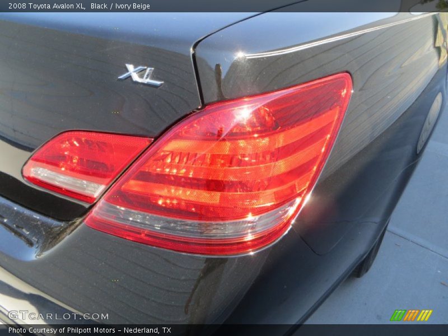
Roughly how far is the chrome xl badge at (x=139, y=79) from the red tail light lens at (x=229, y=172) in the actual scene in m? A straight line from the chrome xl badge at (x=139, y=79) to the red tail light lens at (x=229, y=172) would be 0.191 m long.
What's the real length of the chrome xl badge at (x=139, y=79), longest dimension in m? A ruler laid along the chrome xl badge at (x=139, y=79) would read about 0.062 m.
